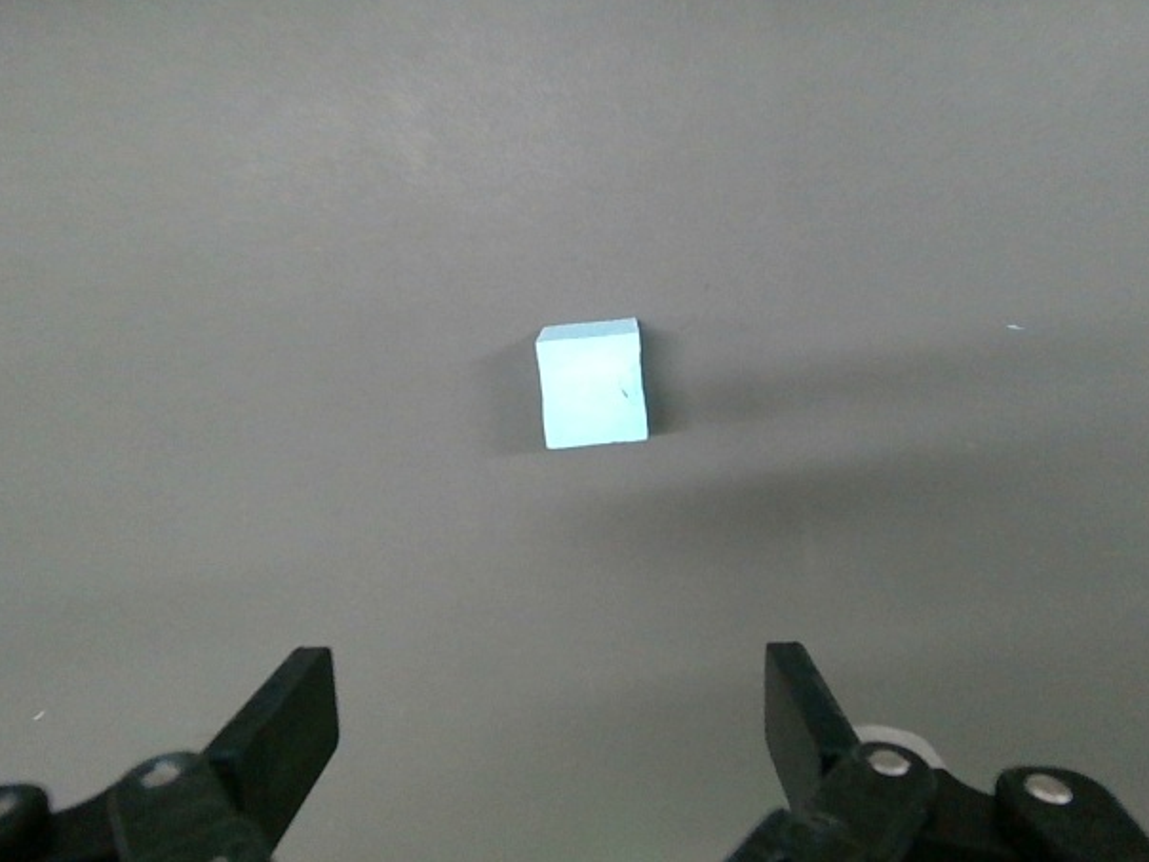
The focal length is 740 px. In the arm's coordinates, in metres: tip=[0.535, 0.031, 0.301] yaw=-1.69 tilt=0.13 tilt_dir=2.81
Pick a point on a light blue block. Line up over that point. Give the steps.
Light blue block: pixel (590, 377)
Going straight down, the gripper lands at: (593, 426)
Offset right in the picture: about 0.000 m
Offset up in the picture: about 0.027 m
Picture right, in the arm's axes = (cos(yaw), sin(yaw)) = (cos(-1.69), sin(-1.69)) = (-0.119, -0.993)
Picture up, in the arm's axes = (-sin(yaw), cos(yaw)) = (0.993, -0.119)
Move = offset right * picture right + offset up * picture up = 0.000 * (-0.119, -0.993) + 0.027 * (0.993, -0.119) = (0.027, -0.003) m
Target = tip + move = (0.535, 0.031) + (0.027, -0.003) = (0.562, 0.028) m
Distance to move = sqrt(0.027^2 + (-0.003)^2) = 0.027 m
Lined up before the move (within 0.02 m)? 0.027 >= 0.02, so no
